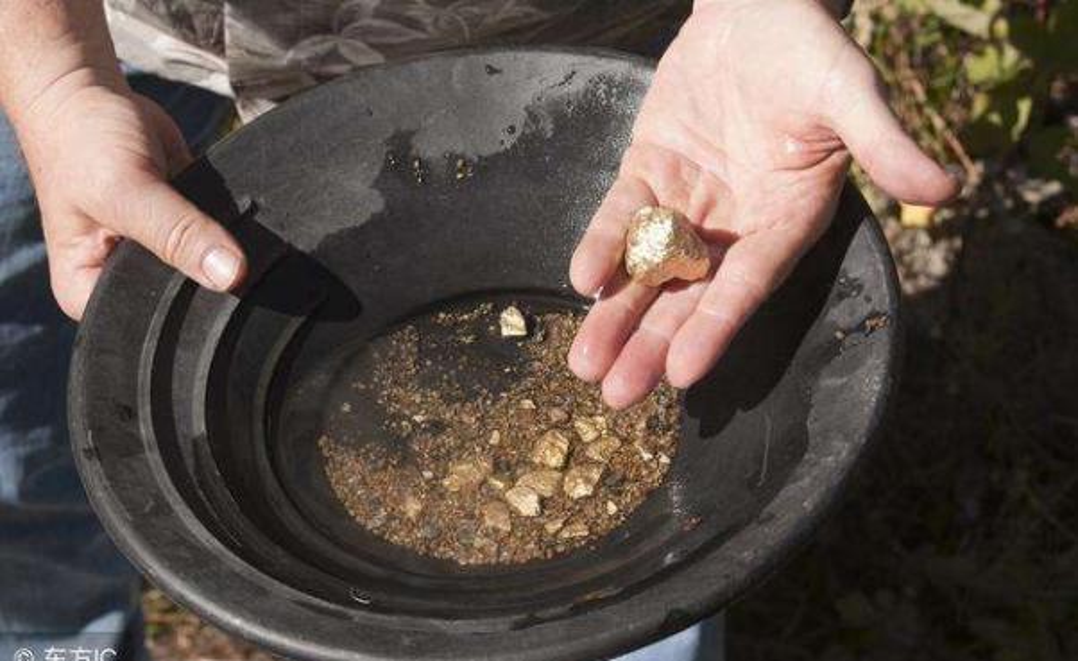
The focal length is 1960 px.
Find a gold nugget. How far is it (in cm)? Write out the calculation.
Location: (663, 248)
Opposite edges: (629, 228), (706, 271)
Size in the image = √((706 - 629)² + (271 - 228)²) = 88 px
Actual size ≈ 3.6 cm
Distance = focal length · actual size / size in the image = 1960 · 3.6 / 88 = 80.2 cm
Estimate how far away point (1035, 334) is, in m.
1.097
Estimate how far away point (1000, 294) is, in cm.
110.2
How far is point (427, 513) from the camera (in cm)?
81.2
